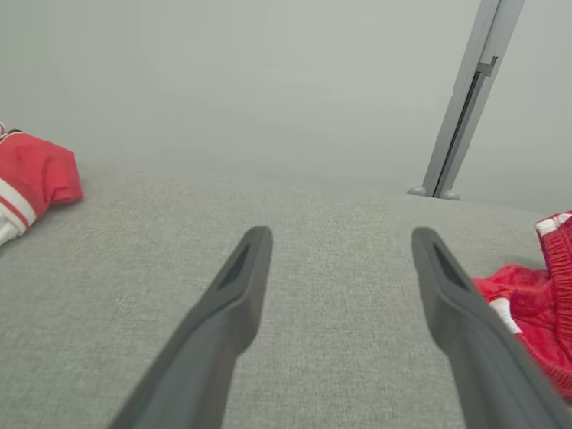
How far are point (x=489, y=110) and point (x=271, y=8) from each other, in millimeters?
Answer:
I'd say 415 mm.
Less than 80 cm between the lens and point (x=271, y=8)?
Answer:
yes
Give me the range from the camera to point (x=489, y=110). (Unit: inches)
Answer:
Its depth is about 24.8 in.
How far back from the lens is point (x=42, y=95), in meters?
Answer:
Roughly 0.715 m.
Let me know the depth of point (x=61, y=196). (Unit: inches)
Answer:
Its depth is about 12.9 in.
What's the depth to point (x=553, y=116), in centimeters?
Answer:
The depth is 61.8 cm.
